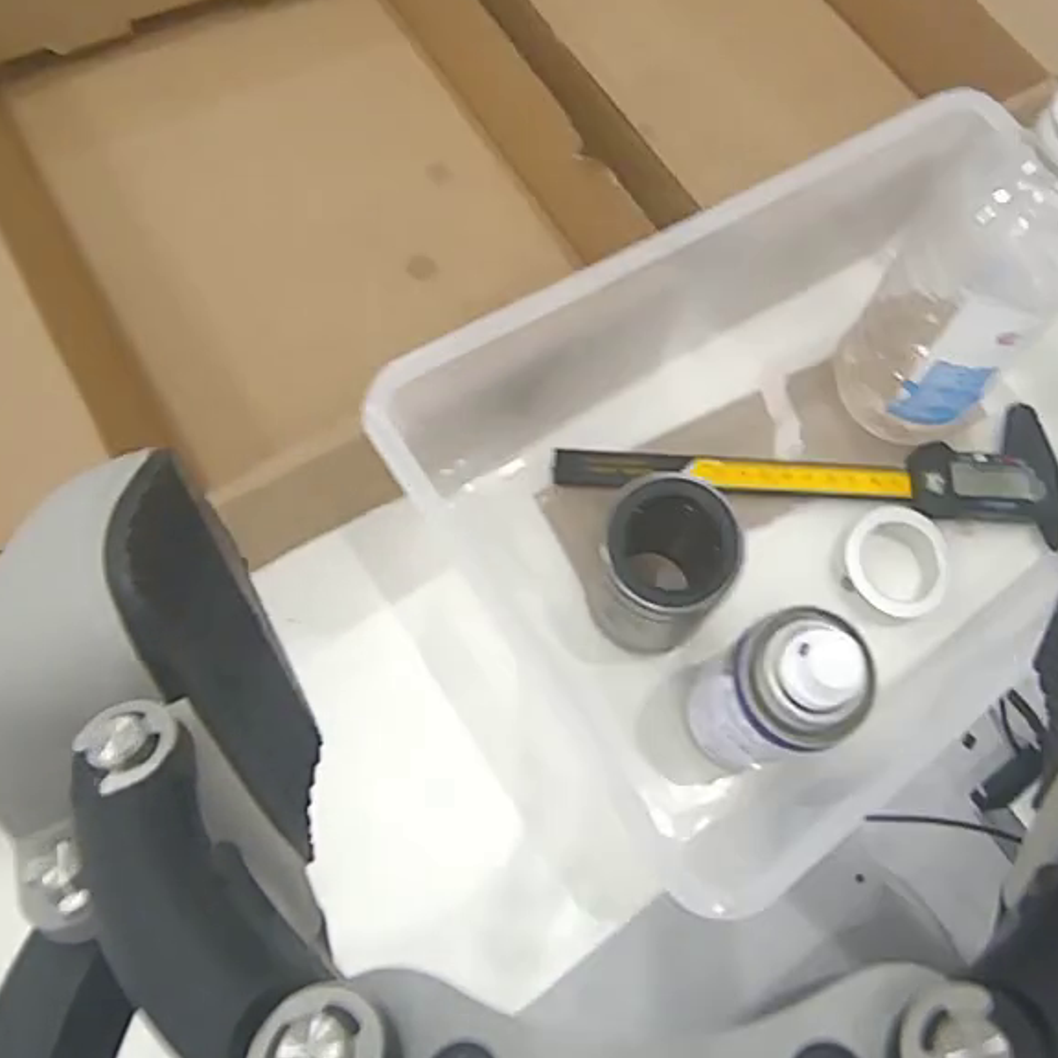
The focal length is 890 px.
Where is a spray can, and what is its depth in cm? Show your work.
Pixel: (786, 690)
Edges: (747, 629), (809, 753)
Size in pixels = √((809 - 747)² + (753 - 629)²) = 139 px
Real size ≈ 4.0 cm
Distance from the camera = focal length × real size / size in pixels = 890 × 4.0 / 139 = 25.6 cm
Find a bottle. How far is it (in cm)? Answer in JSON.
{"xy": [976, 280], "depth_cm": 30.5}
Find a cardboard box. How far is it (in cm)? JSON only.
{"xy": [157, 151], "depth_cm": 41.8}
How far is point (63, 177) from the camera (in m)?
0.405
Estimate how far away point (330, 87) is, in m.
0.448
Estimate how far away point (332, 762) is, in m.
0.324
